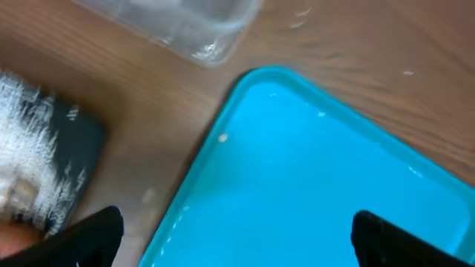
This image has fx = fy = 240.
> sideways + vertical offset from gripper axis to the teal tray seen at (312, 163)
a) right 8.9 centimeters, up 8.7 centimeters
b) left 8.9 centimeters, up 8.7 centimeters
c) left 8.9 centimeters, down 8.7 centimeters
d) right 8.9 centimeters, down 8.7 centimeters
d
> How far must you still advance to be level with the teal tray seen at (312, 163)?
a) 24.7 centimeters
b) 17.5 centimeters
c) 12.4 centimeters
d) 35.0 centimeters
b
